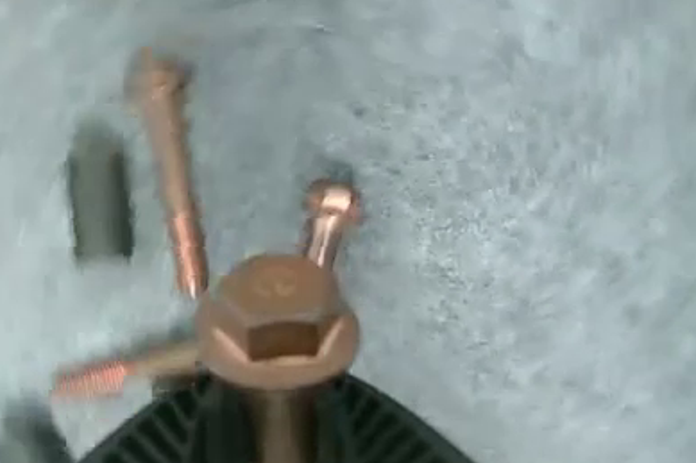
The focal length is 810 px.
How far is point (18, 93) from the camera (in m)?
0.261
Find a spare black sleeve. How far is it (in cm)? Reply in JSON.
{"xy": [99, 201], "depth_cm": 24.5}
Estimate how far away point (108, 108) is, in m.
0.259
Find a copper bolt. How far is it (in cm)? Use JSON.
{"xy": [276, 328], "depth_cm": 10.2}
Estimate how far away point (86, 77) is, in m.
0.259
